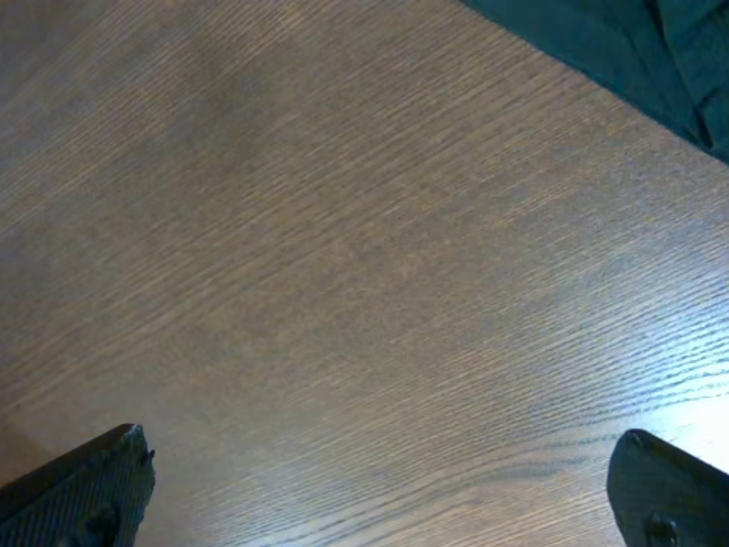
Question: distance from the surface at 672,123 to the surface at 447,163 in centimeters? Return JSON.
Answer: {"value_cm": 10.8}

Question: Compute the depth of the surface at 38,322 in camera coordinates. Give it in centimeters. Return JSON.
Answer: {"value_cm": 32.1}

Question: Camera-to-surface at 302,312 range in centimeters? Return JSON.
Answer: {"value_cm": 28.3}

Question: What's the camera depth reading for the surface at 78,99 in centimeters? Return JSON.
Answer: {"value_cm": 29.0}

